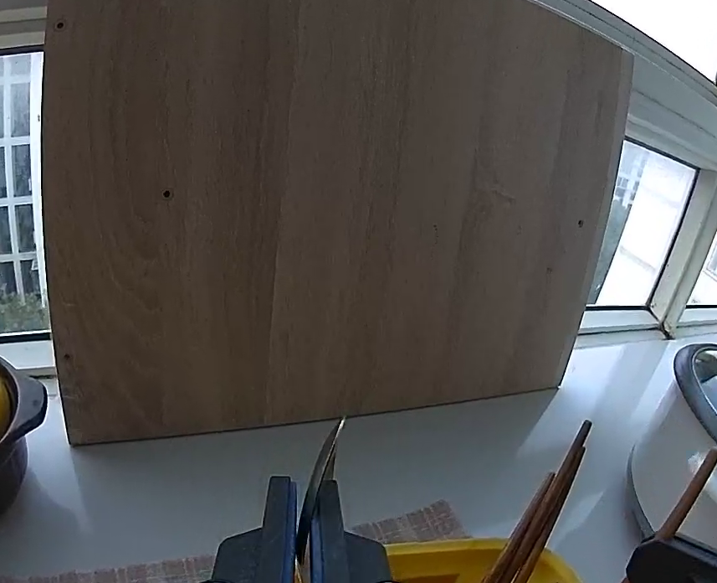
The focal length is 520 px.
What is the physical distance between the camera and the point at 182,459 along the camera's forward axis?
39.1 centimetres

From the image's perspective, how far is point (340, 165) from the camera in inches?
15.35

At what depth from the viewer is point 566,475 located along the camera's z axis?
20.0 centimetres

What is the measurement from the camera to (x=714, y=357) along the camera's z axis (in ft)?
1.43

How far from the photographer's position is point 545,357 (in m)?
0.58

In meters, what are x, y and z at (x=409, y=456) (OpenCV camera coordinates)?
(0.048, 0.148, 0.451)

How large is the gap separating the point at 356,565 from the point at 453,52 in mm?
406

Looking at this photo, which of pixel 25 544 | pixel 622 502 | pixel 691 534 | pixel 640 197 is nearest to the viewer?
pixel 25 544

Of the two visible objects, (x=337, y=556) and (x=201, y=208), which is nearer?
(x=337, y=556)

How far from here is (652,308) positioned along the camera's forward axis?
88.0cm

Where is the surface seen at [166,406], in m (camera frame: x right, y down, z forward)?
(-0.158, 0.093, 0.398)

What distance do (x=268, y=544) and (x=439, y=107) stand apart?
1.273 ft

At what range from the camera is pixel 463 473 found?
1.457ft

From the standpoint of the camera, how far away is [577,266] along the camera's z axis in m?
0.55

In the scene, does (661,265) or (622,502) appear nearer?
(622,502)

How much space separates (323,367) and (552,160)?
30.2cm

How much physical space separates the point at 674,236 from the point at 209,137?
842 millimetres

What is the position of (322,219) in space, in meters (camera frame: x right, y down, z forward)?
(-0.027, -0.057, 0.400)

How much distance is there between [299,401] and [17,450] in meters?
0.25

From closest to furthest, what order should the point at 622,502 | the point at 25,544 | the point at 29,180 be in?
the point at 25,544 < the point at 29,180 < the point at 622,502

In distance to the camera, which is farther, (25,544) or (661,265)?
(661,265)

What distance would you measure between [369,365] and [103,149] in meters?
0.29

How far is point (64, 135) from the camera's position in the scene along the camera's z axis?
0.30 m
